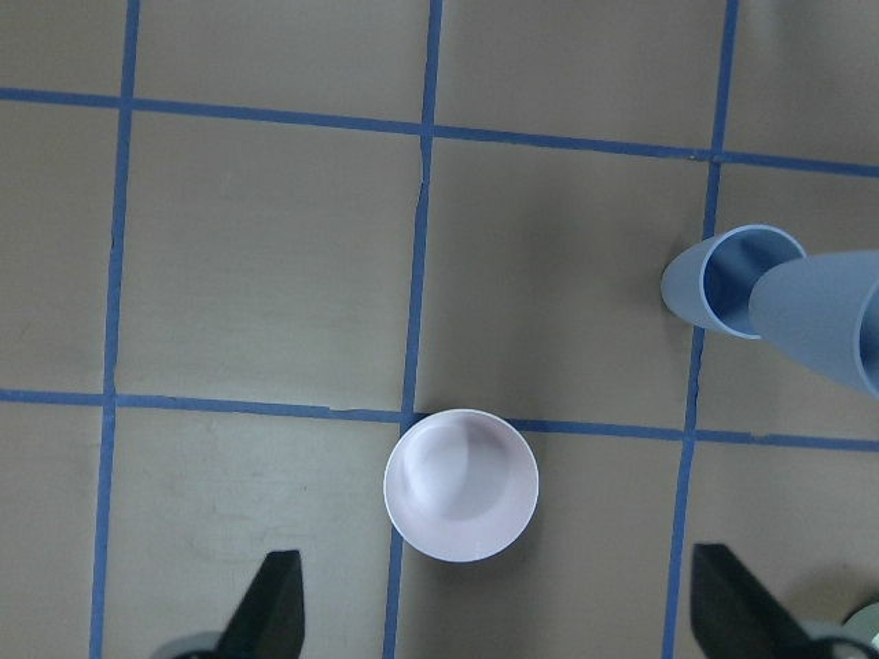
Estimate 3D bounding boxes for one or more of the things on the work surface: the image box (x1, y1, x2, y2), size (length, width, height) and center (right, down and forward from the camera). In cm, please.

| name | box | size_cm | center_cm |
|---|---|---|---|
| white plate | [385, 409, 538, 562] | [11.6, 11.4, 3.9] | [1.6, 12.2, 51.4] |

